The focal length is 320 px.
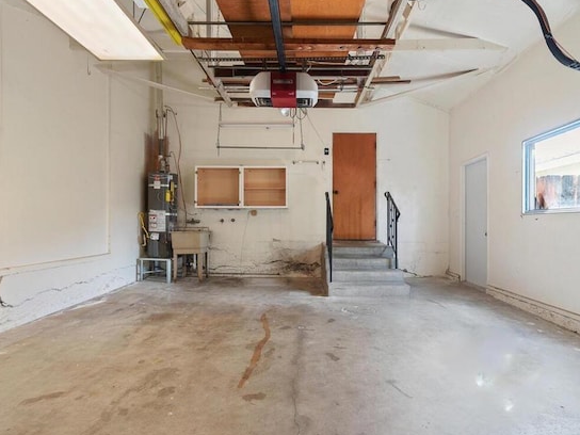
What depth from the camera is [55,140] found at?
387cm

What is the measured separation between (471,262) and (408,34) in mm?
3756

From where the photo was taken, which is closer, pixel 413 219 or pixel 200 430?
pixel 200 430

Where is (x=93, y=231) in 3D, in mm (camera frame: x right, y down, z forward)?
(-2703, 195, 4517)

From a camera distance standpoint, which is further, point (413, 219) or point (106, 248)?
point (413, 219)

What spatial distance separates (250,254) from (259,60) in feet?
12.5

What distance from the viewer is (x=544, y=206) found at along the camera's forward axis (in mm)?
3535

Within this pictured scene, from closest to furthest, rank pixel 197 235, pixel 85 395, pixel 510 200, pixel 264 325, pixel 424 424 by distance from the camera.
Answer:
pixel 424 424 < pixel 85 395 < pixel 264 325 < pixel 510 200 < pixel 197 235

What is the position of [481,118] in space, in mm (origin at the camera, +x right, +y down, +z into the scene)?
(3052, -1572, 4837)

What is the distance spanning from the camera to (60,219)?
3.95 m

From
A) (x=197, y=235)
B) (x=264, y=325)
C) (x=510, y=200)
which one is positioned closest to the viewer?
(x=264, y=325)

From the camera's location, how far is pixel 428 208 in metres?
6.03

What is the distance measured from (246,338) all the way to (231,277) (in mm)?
3204

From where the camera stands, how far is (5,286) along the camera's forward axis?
322cm

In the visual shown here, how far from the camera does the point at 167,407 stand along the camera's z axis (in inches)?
74.6

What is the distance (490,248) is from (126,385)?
4774mm

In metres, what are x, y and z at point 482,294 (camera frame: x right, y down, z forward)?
(2.89, 1.16, 4.58)

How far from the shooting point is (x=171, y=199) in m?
5.68

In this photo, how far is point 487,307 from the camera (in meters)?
3.90

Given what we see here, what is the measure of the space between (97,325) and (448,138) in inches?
249

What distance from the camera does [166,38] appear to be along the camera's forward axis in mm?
4973

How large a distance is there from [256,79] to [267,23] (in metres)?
0.58
